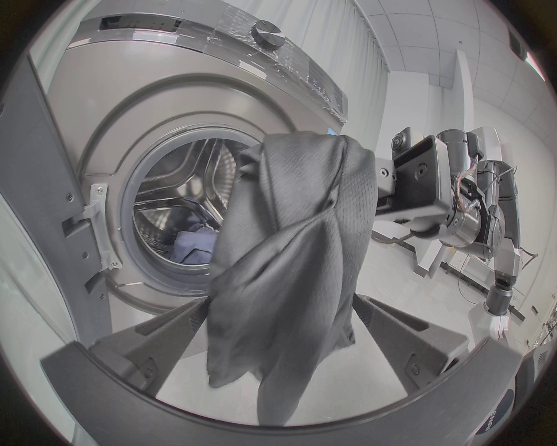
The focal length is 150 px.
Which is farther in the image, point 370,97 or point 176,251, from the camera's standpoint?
point 370,97

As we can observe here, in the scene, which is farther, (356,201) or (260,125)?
(260,125)

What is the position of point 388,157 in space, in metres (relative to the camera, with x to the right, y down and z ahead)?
(1.718, -1.015, 1.902)

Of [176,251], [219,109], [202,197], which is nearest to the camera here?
[219,109]

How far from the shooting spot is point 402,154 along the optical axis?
4.03 inches

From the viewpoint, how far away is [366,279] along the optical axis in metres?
1.06

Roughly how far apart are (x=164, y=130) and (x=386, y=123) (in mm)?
2927

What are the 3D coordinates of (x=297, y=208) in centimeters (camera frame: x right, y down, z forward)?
(1.0, -0.7, 8.0)

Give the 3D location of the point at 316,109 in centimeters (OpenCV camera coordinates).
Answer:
(8.2, -24.3, 27.0)

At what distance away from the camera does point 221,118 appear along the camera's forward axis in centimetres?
18.8

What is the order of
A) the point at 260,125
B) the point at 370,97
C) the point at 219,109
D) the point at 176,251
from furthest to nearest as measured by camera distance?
the point at 370,97 → the point at 176,251 → the point at 260,125 → the point at 219,109

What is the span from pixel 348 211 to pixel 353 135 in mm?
1842

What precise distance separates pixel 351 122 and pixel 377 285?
1.58 meters

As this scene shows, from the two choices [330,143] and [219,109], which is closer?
[330,143]

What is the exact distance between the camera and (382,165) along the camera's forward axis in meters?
0.09

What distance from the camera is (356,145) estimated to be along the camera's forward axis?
0.08 metres

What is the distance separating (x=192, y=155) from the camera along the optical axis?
402 millimetres

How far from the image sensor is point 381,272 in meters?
1.19

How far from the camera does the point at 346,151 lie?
3.22 inches

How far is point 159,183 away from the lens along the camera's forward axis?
37.8 cm

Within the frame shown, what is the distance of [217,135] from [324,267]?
0.721 ft

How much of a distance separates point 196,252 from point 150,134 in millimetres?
293

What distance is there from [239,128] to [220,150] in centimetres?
30.9
